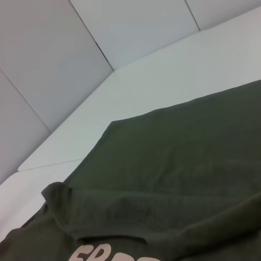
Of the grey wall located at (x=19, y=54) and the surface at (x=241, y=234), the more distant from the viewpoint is the grey wall located at (x=19, y=54).
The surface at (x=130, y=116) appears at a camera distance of 789 mm.
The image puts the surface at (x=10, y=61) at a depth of 1053 mm.
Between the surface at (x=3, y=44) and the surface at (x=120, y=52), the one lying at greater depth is the surface at (x=120, y=52).
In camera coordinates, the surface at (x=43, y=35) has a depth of 1159 mm.
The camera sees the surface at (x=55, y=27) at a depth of 1201 mm.
